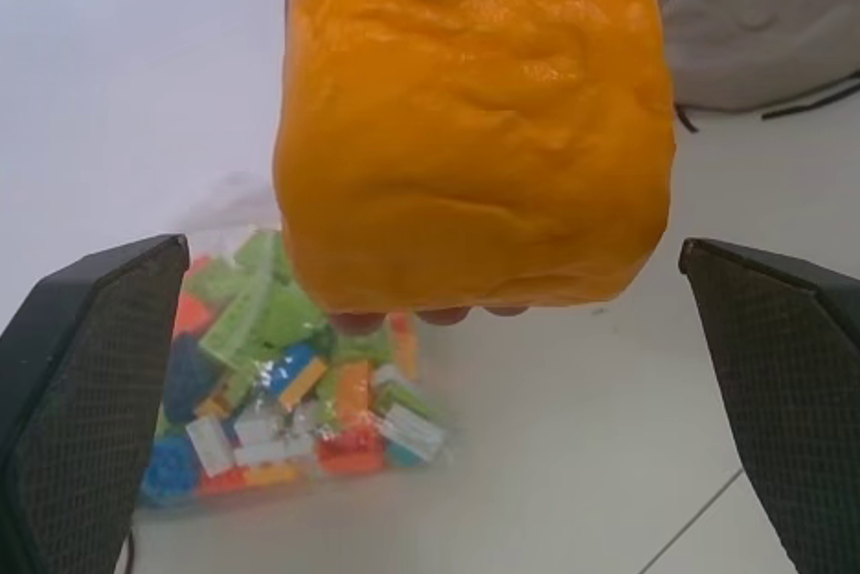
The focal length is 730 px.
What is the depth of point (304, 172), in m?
0.096
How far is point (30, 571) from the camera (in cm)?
6.2
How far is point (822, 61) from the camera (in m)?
0.563
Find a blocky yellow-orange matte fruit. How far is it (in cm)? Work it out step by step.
Location: (476, 142)
Endpoints: (283, 109), (673, 144)
Size in pixels = √((673 - 283)² + (144 - 109)²) = 392 px
Physical size ≈ 5.3 cm
Distance = focal length × physical size / size in pixels = 730 × 5.3 / 392 = 9.9 cm
